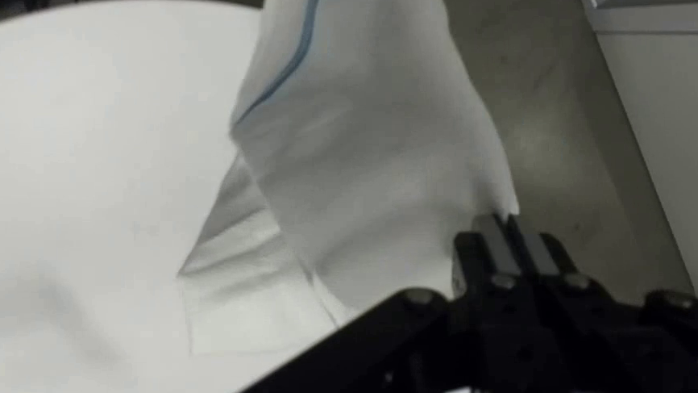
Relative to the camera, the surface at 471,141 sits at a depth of 17.8 cm.
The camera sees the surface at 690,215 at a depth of 141.0 cm.
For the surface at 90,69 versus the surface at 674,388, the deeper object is the surface at 90,69.
